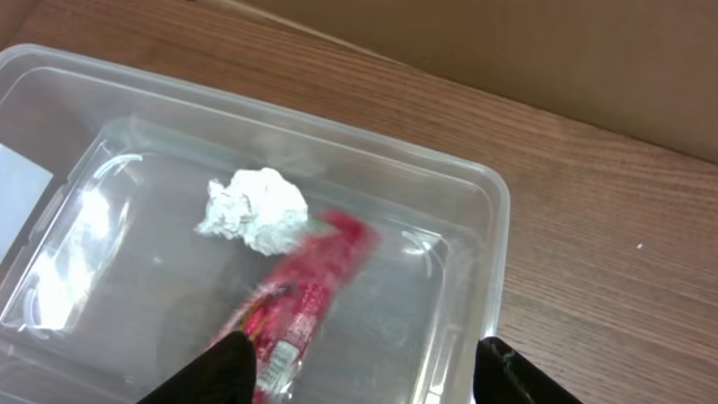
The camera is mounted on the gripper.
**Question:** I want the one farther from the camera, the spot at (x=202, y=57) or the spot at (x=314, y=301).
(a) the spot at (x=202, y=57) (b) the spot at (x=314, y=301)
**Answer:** a

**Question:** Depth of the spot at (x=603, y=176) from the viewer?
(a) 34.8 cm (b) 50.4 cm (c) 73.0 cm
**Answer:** a

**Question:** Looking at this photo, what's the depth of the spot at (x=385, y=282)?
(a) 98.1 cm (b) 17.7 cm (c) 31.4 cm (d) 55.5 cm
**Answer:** c

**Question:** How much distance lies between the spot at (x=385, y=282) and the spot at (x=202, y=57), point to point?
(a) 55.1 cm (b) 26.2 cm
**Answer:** b

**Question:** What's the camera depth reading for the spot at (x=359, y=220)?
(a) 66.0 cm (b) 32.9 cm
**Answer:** b

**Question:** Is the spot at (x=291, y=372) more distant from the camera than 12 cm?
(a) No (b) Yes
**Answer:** b

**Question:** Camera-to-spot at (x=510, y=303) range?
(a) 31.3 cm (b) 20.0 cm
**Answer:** a

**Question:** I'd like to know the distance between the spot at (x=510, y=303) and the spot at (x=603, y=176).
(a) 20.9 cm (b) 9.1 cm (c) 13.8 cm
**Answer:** c

